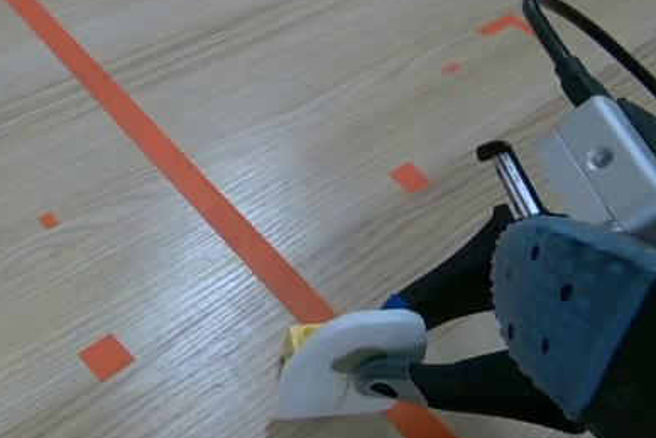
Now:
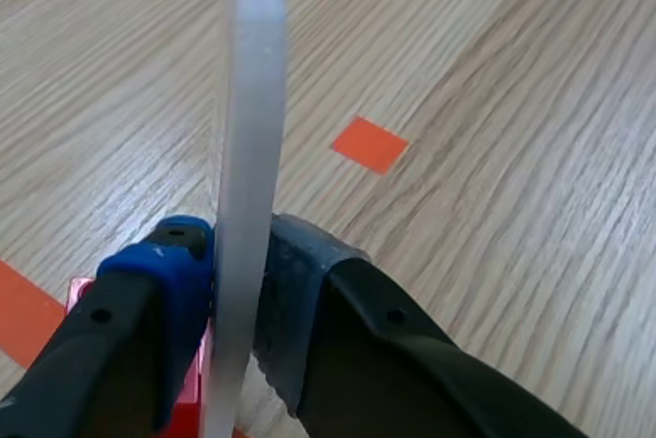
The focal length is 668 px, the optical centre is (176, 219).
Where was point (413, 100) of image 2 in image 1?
[440, 163]
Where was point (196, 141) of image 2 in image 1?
[318, 153]
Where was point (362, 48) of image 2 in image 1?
[424, 127]
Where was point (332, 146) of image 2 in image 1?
[388, 174]
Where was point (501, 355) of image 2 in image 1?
hidden
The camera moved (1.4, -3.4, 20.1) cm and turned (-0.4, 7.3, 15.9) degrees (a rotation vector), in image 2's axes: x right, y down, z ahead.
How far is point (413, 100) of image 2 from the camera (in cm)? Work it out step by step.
In image 1: (440, 163)
Lens distortion: small
Without the rotation = (440, 163) rotated by (0.4, -7.3, -15.9) degrees = (322, 104)
Parallax in x = 322 - 413 = -91 px
Pixels from centre = 322 - 176 = 146 px
Depth = (focal length * move right - pixels from centre * move ahead) / parallax = (668 * 1.4 - 146 * 20.1) / (-91) = (935.2 - 2934.6) / (-91) = -1999.4 / (-91) = 22.0 cm
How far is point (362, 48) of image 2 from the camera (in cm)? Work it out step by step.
In image 1: (424, 127)
Lens distortion: small
Without the rotation = (424, 127) rotated by (0.4, -7.3, -15.9) degrees = (299, 75)
Parallax in x = 299 - 362 = -63 px
Pixels from centre = 299 - 176 = 123 px
Depth = (focal length * move right - pixels from centre * move ahead) / parallax = (668 * 1.4 - 123 * 20.1) / (-63) = (935.2 - 2472.3) / (-63) = -1537.1 / (-63) = 24.4 cm
